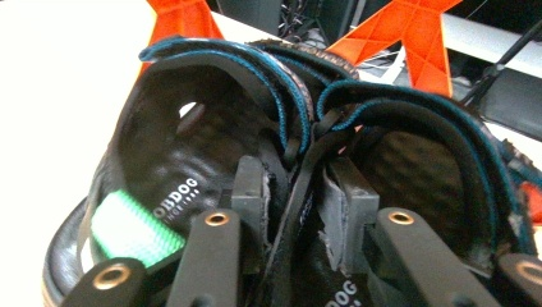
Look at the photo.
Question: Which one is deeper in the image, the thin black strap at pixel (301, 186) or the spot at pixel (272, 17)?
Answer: the spot at pixel (272, 17)

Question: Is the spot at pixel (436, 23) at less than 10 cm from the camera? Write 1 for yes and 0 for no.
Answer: 0

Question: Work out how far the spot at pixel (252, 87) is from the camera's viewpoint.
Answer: about 0.100 m

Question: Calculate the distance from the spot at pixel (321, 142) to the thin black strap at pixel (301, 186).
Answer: about 0.018 m

